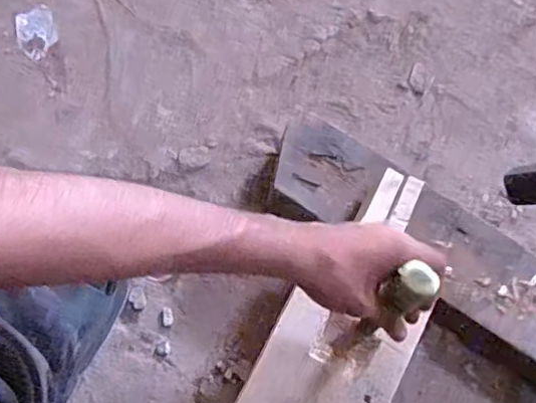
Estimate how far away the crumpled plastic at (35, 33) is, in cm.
85.5
